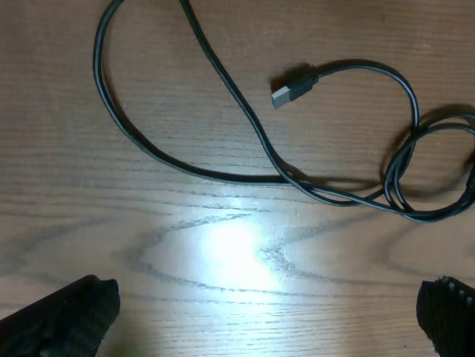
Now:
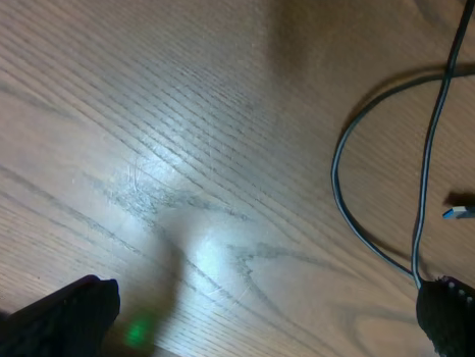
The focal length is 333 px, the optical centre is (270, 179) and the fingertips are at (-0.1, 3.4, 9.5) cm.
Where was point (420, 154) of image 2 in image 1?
[207, 61]
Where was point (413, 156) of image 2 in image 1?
[204, 68]
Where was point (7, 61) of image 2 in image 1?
out of view
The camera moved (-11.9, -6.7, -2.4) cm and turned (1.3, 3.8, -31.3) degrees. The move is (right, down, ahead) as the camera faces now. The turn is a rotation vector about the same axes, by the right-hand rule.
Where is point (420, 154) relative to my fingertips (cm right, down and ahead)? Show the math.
Match in image 1: (207, 61)
Lens distortion: small
Without the rotation = (207, 61) rotated by (-1.3, -3.8, 31.3) degrees = (254, 47)
Shift in x = 254 − 420 = -166 px
Pixels from centre = 254 − 270 = -16 px
Depth = (focal length × move right − pixels from centre × move ahead) ÷ shift = (333 × (-11.9) − (-16) × (-2.4)) ÷ (-166) = (-3962.7 − 38.4) ÷ (-166) = -4001.1 ÷ (-166) = 24.1 cm
Right of the camera = (x − centre x) × depth ÷ focal length = (420 − 270) × 24.1 ÷ 333 = 10.9 cm
Down from the camera = (y − centre y) × depth ÷ focal length = (154 − 179) × 24.1 ÷ 333 = -1.8 cm
Offset = (right, down, depth) − fingertips = (10.9, -1.8, 24.1) − (-0.1, 3.4, 9.5) = (11.0, -5.2, 14.6) cm
If I closed now, would that point be between the fingertips? no
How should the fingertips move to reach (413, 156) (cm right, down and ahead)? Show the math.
Match in image 1: (204, 68)
Lens distortion: small
Without the rotation = (204, 68) rotated by (-1.3, -3.8, 31.3) degrees = (248, 51)
Shift in x = 248 − 413 = -165 px
Pixels from centre = 248 − 270 = -22 px
Depth = (focal length × move right − pixels from centre × move ahead) ÷ shift = (333 × (-11.9) − (-22) × (-2.4)) ÷ (-165) = (-3962.7 − 52.8) ÷ (-165) = -4015.5 ÷ (-165) = 24.3 cm
Right of the camera = (x − centre x) × depth ÷ focal length = (413 − 270) × 24.3 ÷ 333 = 10.4 cm
Down from the camera = (y − centre y) × depth ÷ focal length = (156 − 179) × 24.3 ÷ 333 = -1.7 cm
Offset = (right, down, depth) − fingertips = (10.4, -1.7, 24.3) − (-0.1, 3.4, 9.5) = (10.5, -5.1, 14.8) cm
If I closed now, would that point be between the fingertips? no
